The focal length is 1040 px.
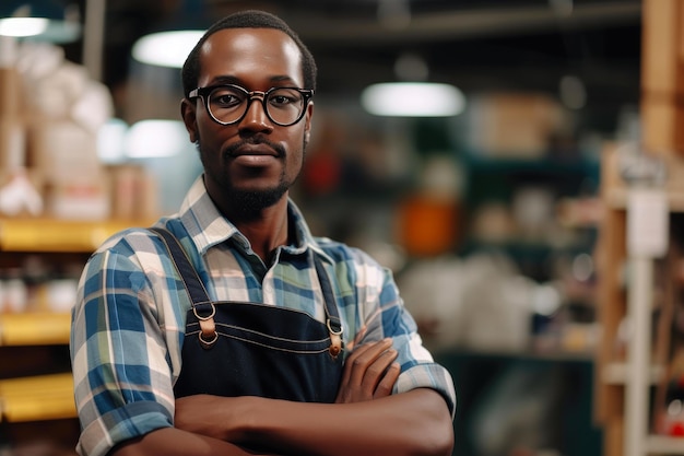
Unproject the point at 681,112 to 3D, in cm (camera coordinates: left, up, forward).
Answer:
(-147, 50, 452)

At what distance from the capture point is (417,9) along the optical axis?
993 cm

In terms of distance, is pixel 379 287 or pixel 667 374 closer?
pixel 379 287

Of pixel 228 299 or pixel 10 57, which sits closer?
pixel 228 299

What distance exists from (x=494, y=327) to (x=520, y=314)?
22 centimetres

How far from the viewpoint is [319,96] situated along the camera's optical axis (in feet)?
43.0

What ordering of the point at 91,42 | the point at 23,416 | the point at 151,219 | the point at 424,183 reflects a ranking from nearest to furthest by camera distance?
the point at 23,416
the point at 151,219
the point at 91,42
the point at 424,183

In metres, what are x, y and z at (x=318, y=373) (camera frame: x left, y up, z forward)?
(0.04, -0.27, 1.93)

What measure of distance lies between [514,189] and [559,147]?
0.58 metres

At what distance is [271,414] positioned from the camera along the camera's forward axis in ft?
5.80

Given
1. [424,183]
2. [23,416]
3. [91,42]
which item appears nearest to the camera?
[23,416]

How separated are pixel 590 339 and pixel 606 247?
2.63 metres

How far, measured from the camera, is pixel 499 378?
7523mm

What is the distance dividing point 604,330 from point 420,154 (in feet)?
21.8

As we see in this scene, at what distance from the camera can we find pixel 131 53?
6508mm

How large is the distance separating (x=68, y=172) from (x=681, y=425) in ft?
8.56

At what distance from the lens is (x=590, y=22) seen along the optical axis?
982 cm

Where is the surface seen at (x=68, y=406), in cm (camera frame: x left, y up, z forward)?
(100, -65, 381)

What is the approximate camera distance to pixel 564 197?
931cm

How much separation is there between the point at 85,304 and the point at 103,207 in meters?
2.43

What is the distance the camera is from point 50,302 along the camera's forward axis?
391 centimetres

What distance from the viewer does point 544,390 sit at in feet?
24.0

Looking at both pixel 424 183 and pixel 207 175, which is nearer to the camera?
pixel 207 175
